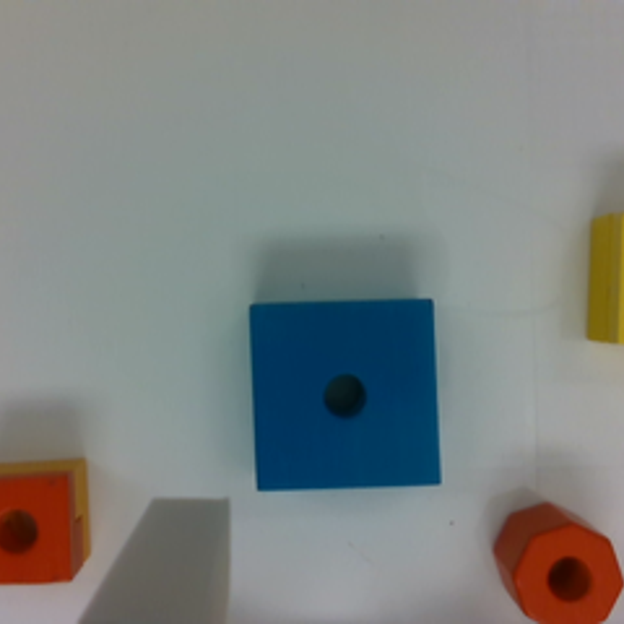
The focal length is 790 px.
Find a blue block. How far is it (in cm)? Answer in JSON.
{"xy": [344, 370], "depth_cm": 29.9}
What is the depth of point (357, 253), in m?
0.326
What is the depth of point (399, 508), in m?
0.328
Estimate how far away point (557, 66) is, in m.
0.323
